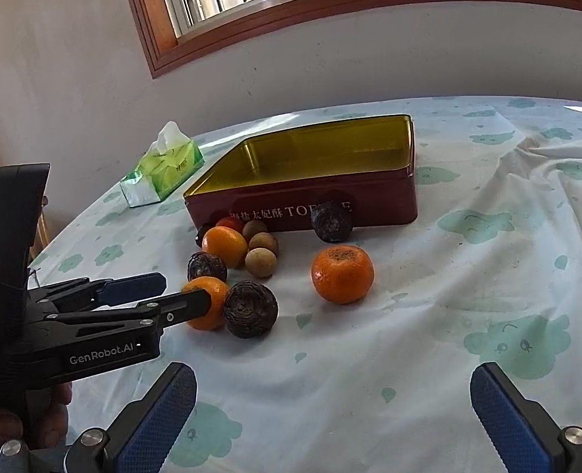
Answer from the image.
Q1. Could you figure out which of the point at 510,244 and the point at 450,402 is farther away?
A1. point at 510,244

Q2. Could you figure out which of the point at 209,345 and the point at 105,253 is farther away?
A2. point at 105,253

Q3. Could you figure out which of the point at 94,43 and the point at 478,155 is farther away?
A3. point at 94,43

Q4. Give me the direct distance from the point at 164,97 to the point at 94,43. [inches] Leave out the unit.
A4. 17.0

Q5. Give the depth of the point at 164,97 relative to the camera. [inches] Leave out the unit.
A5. 39.0

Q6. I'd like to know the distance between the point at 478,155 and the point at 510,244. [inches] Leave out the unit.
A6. 7.3

